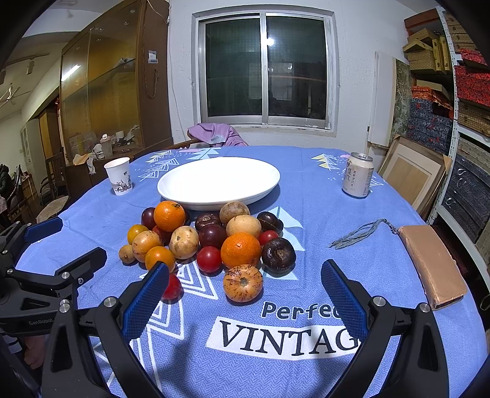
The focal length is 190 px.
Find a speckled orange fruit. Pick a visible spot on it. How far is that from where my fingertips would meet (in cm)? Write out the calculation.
Where the fingertips would meet: pixel (247, 260), depth ~ 12.9 cm
Speckled orange fruit: pixel (240, 248), depth ~ 20.0 cm
Ahead = object depth - fingertip depth = 20.0 - 12.9 = 7.1 cm
Right of the fingertips ~ -0.7 cm
Down from the fingertips ~ 0.6 cm
Distance = sqrt(ahead**2 + right**2 + down**2) = sqrt(7.1**2 + (-0.7)**2 + 0.6**2) = 7.2 cm
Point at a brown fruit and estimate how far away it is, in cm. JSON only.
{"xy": [147, 239], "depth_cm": 21.2}
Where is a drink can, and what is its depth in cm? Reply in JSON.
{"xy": [359, 167], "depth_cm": 33.6}
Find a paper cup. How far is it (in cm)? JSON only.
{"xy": [118, 167], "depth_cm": 37.4}
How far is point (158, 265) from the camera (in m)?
0.098
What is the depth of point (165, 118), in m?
1.353
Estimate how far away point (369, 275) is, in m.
0.194
